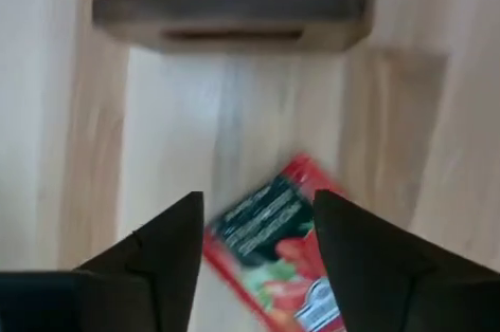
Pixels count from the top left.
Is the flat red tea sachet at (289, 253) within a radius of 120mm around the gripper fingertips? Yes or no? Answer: yes
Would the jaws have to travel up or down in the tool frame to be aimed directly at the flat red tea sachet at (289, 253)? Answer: down
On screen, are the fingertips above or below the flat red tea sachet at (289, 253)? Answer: above
